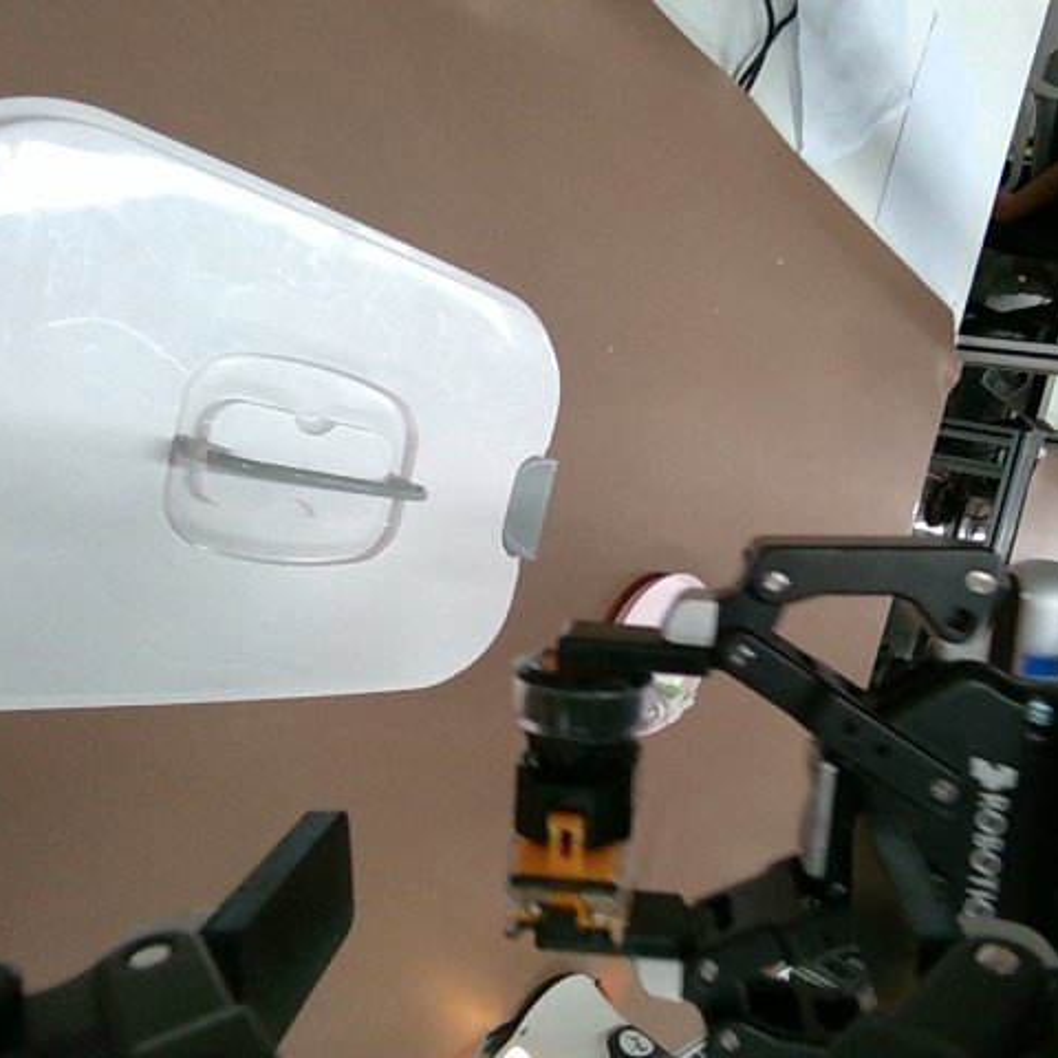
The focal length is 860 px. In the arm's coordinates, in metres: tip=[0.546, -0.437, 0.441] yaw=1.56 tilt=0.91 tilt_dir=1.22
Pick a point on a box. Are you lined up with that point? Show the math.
Box: pixel (76, 552)
Going straight down, the gripper lands at: (64, 547)
Offset right in the image ≈ 0.003 m
Offset up in the image ≈ -0.003 m
Image right, in the arm's axes = (cos(yaw), sin(yaw)) = (cos(1.56), sin(1.56)) = (0.011, 1.000)
Image up, in the arm's axes = (-sin(yaw), cos(yaw)) = (-1.000, 0.011)
Move = offset right × image right + offset up × image up = 0.003 × (0.011, 1.000) + (-0.003) × (-1.000, 0.011) = (0.003, 0.003) m
Goal = tip + move = (0.546, -0.437) + (0.003, 0.003) = (0.549, -0.434) m
Length of the move = √(0.003² + 0.003²) = 0.004 m
Lined up (within 0.02 m)? 0.004 < 0.02, so yes
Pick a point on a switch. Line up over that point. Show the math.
Switch: pixel (576, 805)
Going straight down, the gripper lands at: (64, 547)
Offset right in the image ≈ 0.021 m
Offset up in the image ≈ -0.013 m
Image right, in the arm's axes = (cos(yaw), sin(yaw)) = (cos(1.56), sin(1.56)) = (0.011, 1.000)
Image up, in the arm's axes = (-sin(yaw), cos(yaw)) = (-1.000, 0.011)
Move = offset right × image right + offset up × image up = 0.021 × (0.011, 1.000) + (-0.013) × (-1.000, 0.011) = (0.013, 0.021) m
Goal = tip + move = (0.546, -0.437) + (0.013, 0.021) = (0.559, -0.416) m
Length of the move = √(0.013² + 0.021²) = 0.025 m
Lined up to begin with (within 0.02 m)? 0.025 ≥ 0.02, so no
